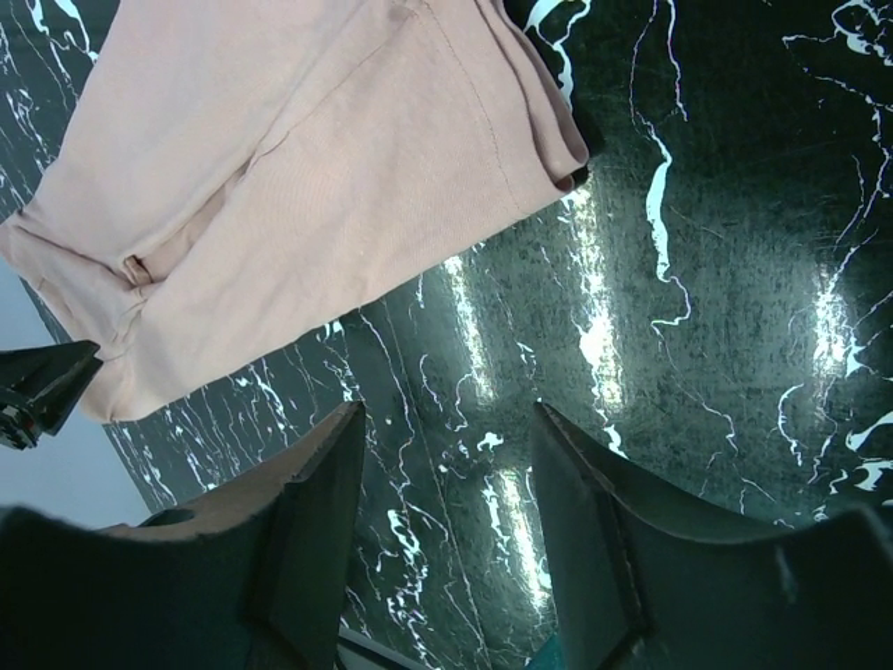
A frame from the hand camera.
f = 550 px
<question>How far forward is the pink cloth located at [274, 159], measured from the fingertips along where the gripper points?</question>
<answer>Around 188 millimetres.</answer>
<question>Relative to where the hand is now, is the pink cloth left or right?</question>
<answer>Left.</answer>
